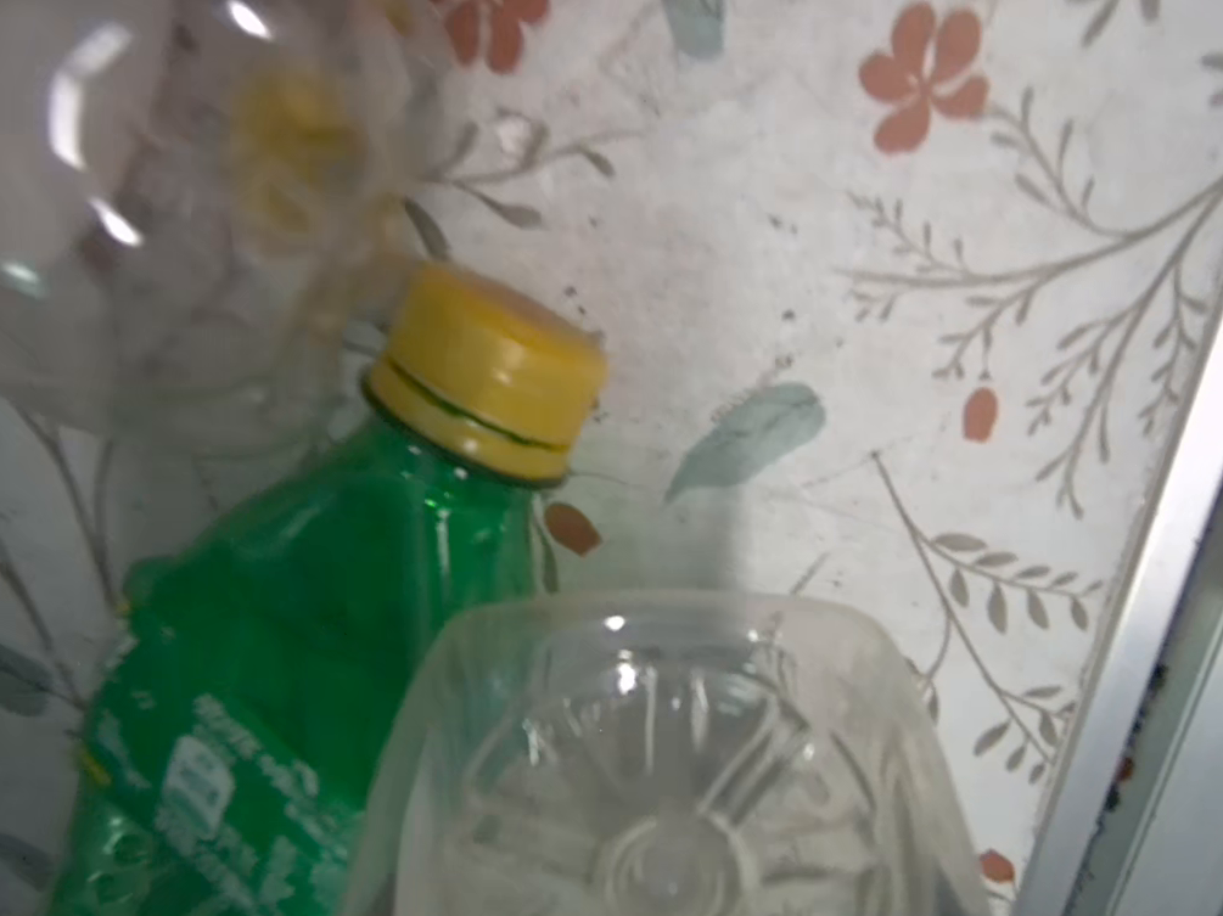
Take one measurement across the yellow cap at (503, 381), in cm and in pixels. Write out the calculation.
Actual size ≈ 2.7 cm
Edges: (392, 328), (584, 419)
Size in pixels = sqrt((584 - 392)^2 + (419 - 328)^2) = 212 px
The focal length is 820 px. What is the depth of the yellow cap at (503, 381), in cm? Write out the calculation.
Distance = focal length * actual size / size in pixels = 820 * 2.7 / 212 = 10.4 cm
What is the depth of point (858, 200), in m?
0.12
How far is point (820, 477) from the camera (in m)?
0.14
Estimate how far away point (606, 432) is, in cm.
13.7
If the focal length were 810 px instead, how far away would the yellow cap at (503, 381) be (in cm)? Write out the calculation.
Distance = focal length * actual size / size in pixels = 810 * 2.7 / 212 = 10.3 cm
